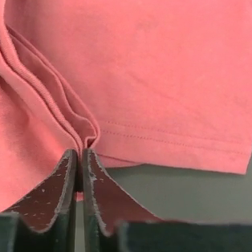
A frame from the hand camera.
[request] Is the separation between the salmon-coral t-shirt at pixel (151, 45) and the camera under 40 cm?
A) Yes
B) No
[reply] A
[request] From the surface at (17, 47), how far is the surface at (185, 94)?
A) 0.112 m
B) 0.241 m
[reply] A
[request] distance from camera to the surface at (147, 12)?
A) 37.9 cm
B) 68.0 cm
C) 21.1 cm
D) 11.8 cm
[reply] C
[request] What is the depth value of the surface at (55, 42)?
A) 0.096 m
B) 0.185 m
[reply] B
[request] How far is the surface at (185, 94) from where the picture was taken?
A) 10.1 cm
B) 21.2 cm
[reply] B
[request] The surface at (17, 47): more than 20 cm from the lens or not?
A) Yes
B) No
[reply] B
